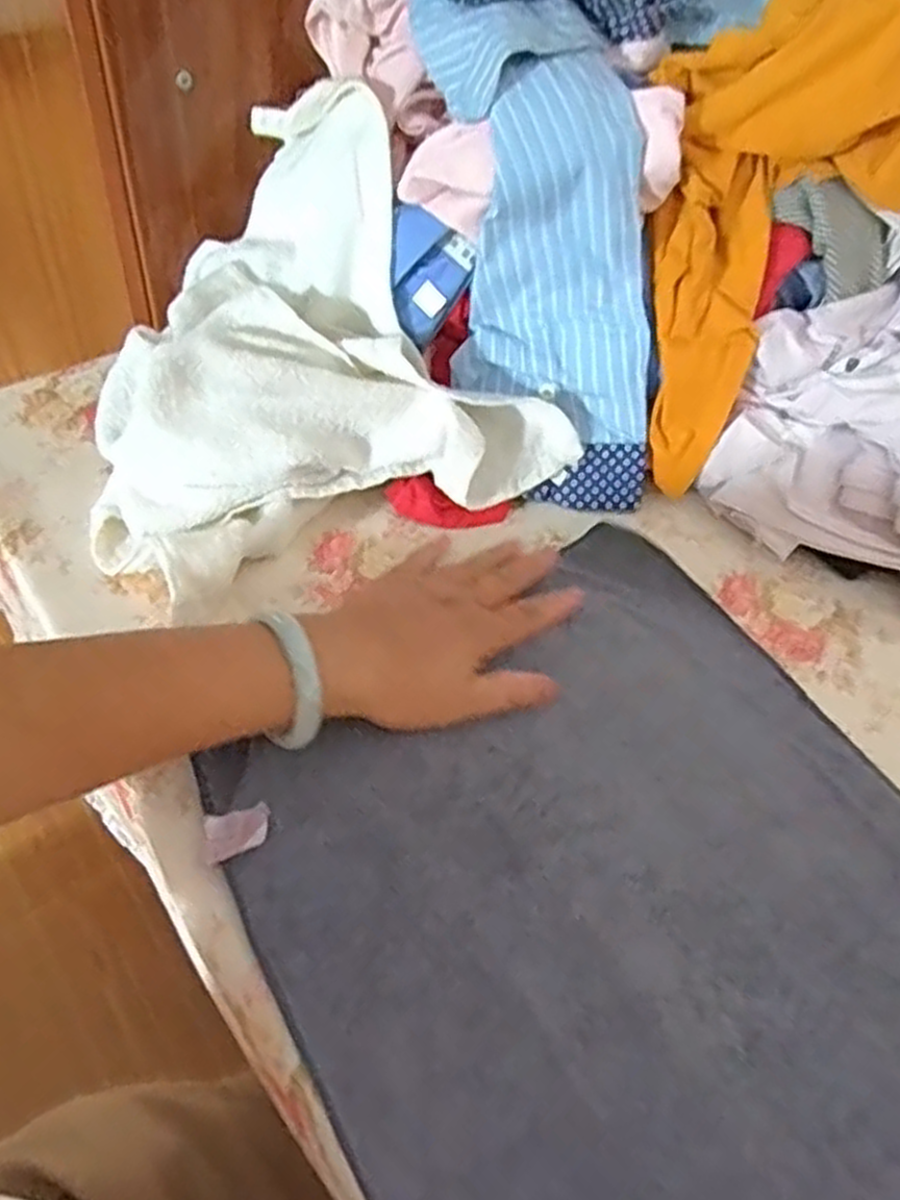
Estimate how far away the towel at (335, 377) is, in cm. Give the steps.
Opposite edges: (358, 83), (177, 605)
Actual size: about 36.7 cm
Size in the image = sqrt((358 - 177)^2 + (605 - 83)^2) = 552 px
Focal length: about 830 px
Distance = focal length * actual size / size in the image = 830 * 36.7 / 552 = 55.2 cm
